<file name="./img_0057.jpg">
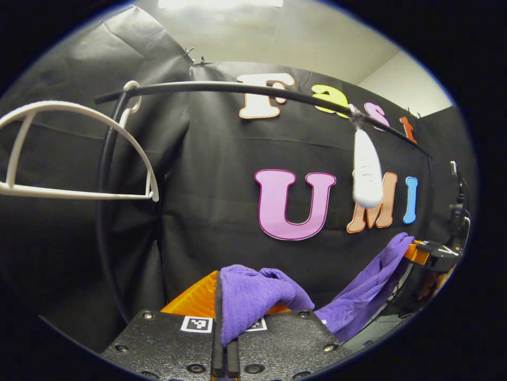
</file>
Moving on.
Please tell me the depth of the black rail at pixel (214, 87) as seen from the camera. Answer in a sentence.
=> Seen from the camera, the black rail at pixel (214, 87) lies at a depth of 0.178 metres.
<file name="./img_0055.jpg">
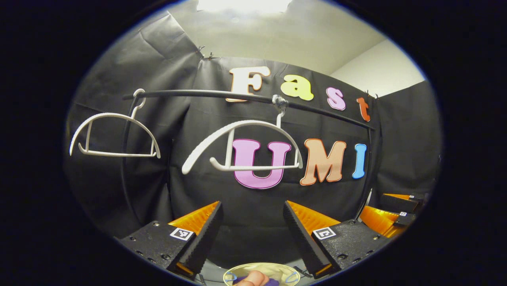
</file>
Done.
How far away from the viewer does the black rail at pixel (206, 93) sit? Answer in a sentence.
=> As far as I can tell, the black rail at pixel (206, 93) is 0.237 metres from the camera.
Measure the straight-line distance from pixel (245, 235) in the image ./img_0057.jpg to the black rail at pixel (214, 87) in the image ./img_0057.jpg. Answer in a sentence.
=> The straight-line distance between pixel (245, 235) in the image ./img_0057.jpg and the black rail at pixel (214, 87) in the image ./img_0057.jpg is 0.513 metres.
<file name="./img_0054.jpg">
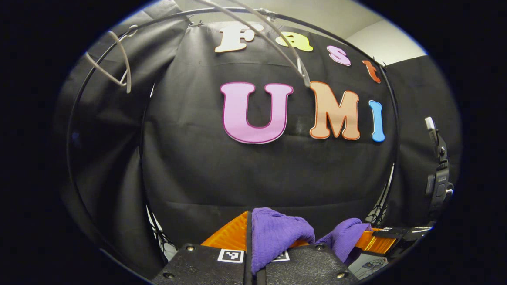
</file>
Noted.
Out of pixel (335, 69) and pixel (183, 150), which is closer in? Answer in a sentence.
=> Between pixel (335, 69) and pixel (183, 150), the lens is nearest to pixel (183, 150).
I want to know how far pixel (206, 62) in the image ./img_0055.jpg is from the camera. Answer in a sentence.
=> The depth of pixel (206, 62) in the image ./img_0055.jpg is 0.726 metres.
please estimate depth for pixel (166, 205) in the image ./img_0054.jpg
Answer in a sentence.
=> The distance from the camera to pixel (166, 205) in the image ./img_0054.jpg is 0.427 metres.
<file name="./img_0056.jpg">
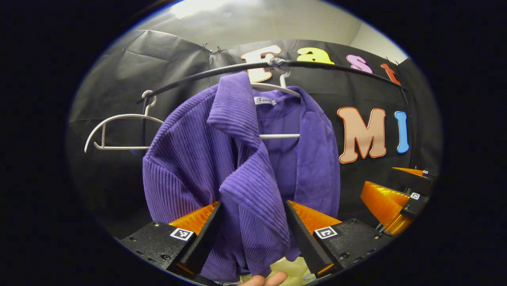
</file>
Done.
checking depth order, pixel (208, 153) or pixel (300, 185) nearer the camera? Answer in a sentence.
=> Weighing pixel (208, 153) against pixel (300, 185) for camera distance, the nearer is pixel (208, 153).
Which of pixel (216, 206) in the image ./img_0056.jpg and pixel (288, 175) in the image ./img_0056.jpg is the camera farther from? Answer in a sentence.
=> Between pixel (216, 206) in the image ./img_0056.jpg and pixel (288, 175) in the image ./img_0056.jpg, the object deeper in the scene is pixel (288, 175) in the image ./img_0056.jpg.
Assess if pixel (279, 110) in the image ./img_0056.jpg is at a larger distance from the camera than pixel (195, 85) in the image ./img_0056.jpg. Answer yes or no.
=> no
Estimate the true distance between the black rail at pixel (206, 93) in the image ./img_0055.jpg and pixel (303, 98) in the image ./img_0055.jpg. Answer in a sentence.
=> The actual distance between the black rail at pixel (206, 93) in the image ./img_0055.jpg and pixel (303, 98) in the image ./img_0055.jpg is close to 0.653 metres.
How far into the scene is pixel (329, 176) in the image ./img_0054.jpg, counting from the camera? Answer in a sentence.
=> Looking through the camera, pixel (329, 176) in the image ./img_0054.jpg is about 0.536 metres away.
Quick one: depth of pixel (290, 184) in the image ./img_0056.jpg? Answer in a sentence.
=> Relative to the camera, pixel (290, 184) in the image ./img_0056.jpg sits at a depth of 0.222 metres.
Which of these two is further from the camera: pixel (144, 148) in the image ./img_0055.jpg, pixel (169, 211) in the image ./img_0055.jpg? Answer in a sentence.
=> Of the pair pixel (144, 148) in the image ./img_0055.jpg and pixel (169, 211) in the image ./img_0055.jpg, the one farther out is pixel (169, 211) in the image ./img_0055.jpg.
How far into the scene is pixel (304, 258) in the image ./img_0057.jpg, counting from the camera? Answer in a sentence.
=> The photo places pixel (304, 258) in the image ./img_0057.jpg at a depth of 0.580 metres.
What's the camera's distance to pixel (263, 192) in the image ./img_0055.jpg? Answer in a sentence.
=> The photo places pixel (263, 192) in the image ./img_0055.jpg at a depth of 0.612 metres.
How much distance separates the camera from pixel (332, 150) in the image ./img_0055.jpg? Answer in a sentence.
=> Pixel (332, 150) in the image ./img_0055.jpg is at a depth of 0.642 metres.
